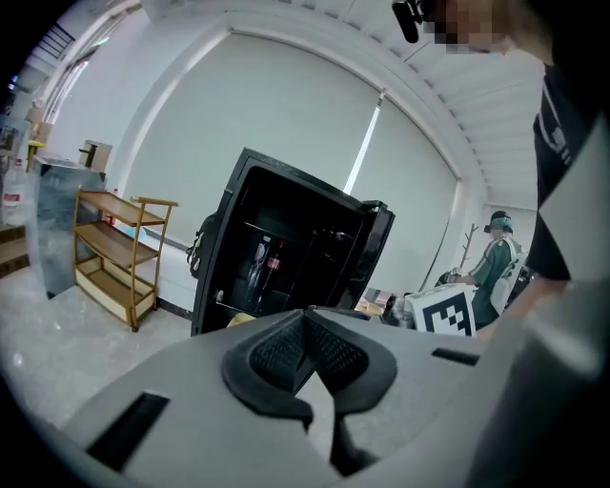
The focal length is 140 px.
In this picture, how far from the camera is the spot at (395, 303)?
15 cm
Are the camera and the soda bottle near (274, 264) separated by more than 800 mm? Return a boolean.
false
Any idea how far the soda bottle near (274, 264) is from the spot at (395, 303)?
52 cm
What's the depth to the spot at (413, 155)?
124 cm
